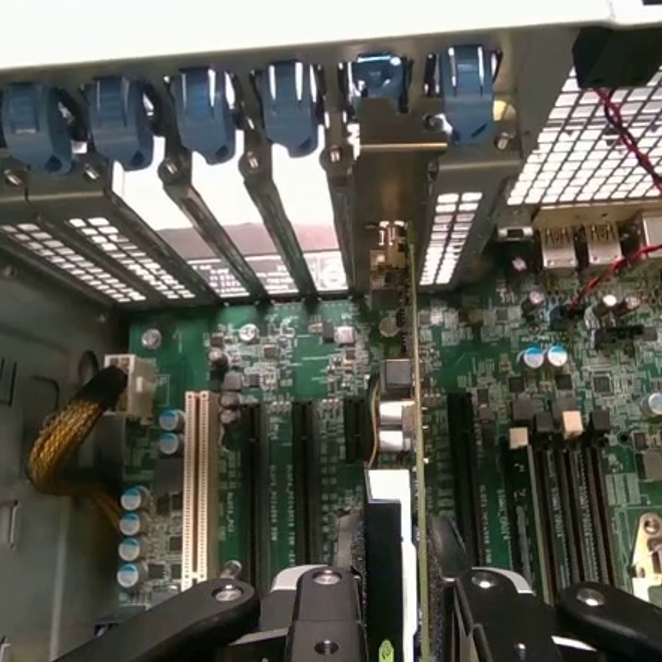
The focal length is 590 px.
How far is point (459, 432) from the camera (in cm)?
23.0
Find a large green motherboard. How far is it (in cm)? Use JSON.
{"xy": [560, 511], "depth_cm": 22.0}
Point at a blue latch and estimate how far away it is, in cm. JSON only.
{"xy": [204, 116], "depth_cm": 13.2}
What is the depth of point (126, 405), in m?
0.218
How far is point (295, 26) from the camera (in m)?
0.106
